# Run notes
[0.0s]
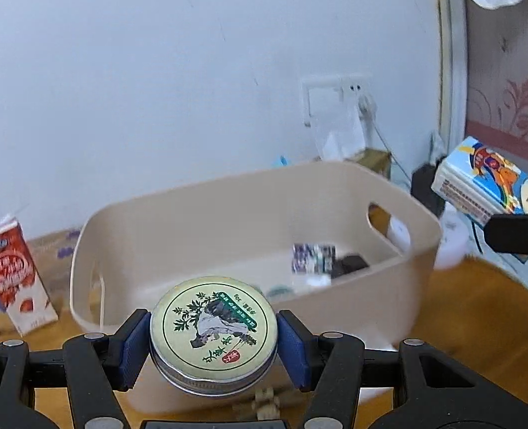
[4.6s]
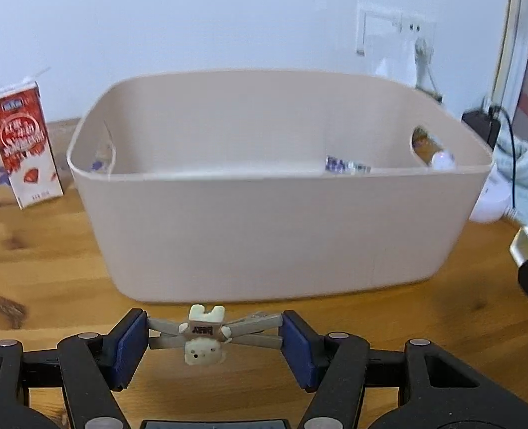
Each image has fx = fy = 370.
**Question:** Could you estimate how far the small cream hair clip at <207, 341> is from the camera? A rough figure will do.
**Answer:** Maybe 5 inches.

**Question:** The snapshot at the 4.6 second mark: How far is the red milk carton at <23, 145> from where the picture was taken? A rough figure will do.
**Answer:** Somewhere near 12 inches.

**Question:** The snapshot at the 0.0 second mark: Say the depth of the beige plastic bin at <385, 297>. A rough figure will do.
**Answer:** Depth: 10 inches.

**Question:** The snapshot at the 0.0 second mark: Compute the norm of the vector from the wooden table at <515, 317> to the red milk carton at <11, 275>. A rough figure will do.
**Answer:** It's about 22 inches.

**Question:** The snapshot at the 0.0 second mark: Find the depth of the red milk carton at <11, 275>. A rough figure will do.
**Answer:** I'd estimate 13 inches.

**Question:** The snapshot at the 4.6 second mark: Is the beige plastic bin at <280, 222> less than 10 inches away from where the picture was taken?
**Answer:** yes

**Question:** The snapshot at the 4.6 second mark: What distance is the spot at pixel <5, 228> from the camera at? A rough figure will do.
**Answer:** I'd estimate 13 inches.

